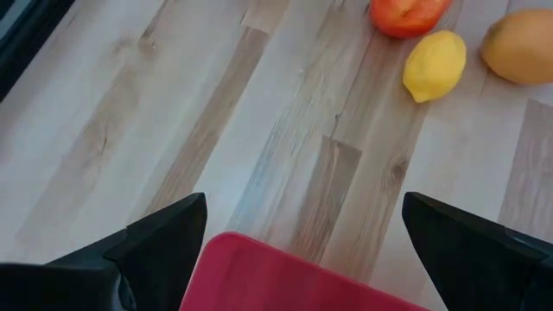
[request] Which side of the red tomato @ (x=403, y=18) would you tap to send it toward the middle of the picture, right or left?
[reply] right
[request] Tapping the lemon on its right edge sends it which way, toward the centre or away from the centre of the image?
[reply] toward the centre
